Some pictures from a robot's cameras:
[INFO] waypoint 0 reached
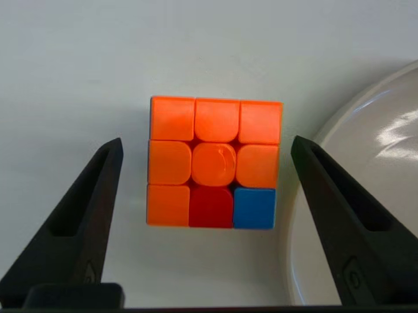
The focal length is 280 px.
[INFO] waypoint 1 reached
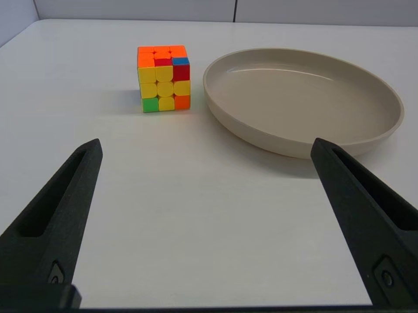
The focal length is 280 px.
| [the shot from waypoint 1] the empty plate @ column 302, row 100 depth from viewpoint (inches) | 14 |
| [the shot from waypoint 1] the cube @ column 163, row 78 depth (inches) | 12 |
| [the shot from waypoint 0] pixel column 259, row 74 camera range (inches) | 7 |
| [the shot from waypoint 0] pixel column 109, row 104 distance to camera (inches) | 7 |
